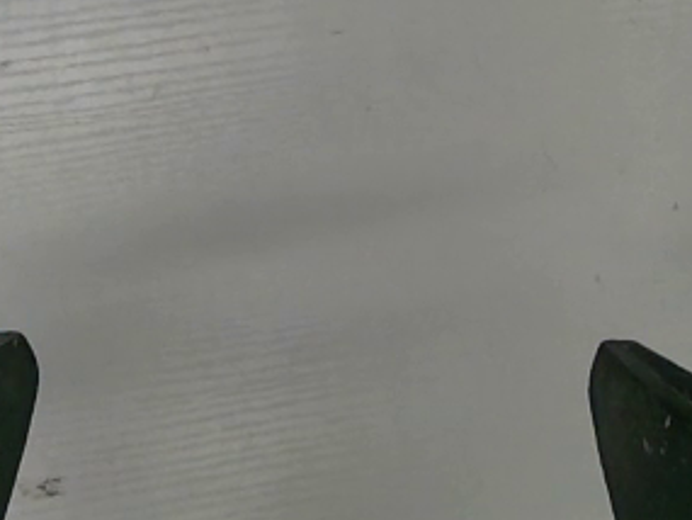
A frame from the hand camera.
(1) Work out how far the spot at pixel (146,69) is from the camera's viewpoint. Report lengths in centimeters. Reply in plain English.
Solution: The spot at pixel (146,69) sits about 29.0 cm away.
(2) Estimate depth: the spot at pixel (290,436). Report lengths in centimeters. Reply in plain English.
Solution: Somewhere near 31.1 cm.
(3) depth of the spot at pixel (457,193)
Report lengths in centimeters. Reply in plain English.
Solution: Somewhere near 31.7 cm.
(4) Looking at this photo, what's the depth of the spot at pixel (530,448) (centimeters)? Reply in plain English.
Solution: 33.2 cm or so.
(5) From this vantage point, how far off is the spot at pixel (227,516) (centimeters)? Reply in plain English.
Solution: 30.9 cm from the camera.
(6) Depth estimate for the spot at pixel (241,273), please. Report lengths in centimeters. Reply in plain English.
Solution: Approximately 30.3 cm.
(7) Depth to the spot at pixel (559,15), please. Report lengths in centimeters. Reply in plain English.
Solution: It's roughly 32.0 cm from the lens.
